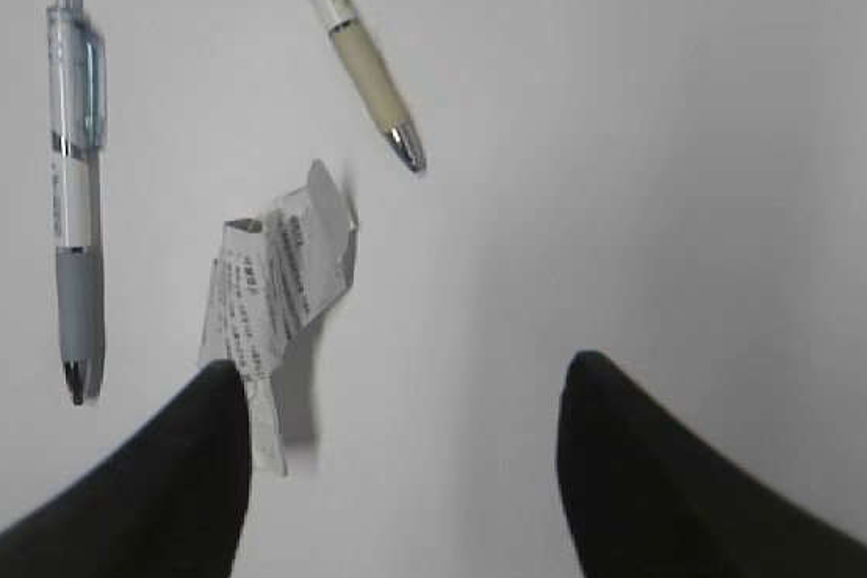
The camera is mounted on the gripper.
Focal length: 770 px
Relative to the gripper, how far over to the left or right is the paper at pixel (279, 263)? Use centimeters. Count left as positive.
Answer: 4
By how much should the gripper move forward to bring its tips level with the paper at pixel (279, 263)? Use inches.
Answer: 4
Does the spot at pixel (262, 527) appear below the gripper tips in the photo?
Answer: yes
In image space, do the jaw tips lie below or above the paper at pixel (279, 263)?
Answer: below
